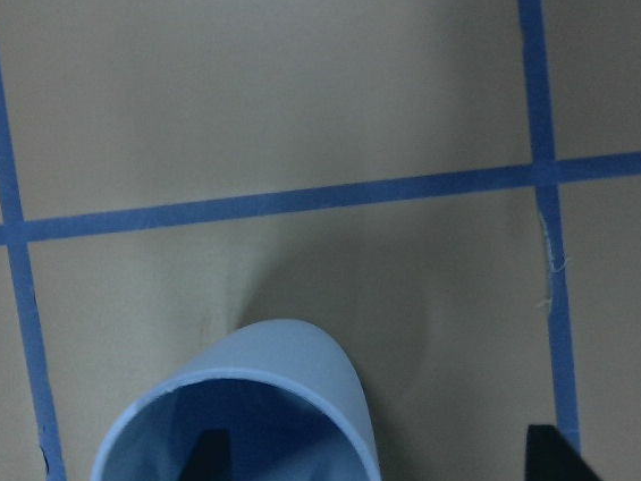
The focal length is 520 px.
[request] depth from camera for the point at (590,33)
[reply] 21.1cm.
[request] How far is the point at (259,213) to the point at (56,213)?
[reply] 9.1cm.
[request] Range to the point at (581,154)?
[reply] 21.6cm.
[request] what depth is the point at (56,213) at
[reply] 23.6cm.
[request] Quick one: depth of the point at (391,10)?
[reply] 21.6cm.
[request] Would you say the point at (512,276) sits under 50cm away from the camera? True or false?
[reply] True.
[request] distance camera the point at (472,216)
[reply] 22.2cm.
[request] What's the distance between the point at (391,10) and the point at (590,33)?
[reply] 8.1cm.
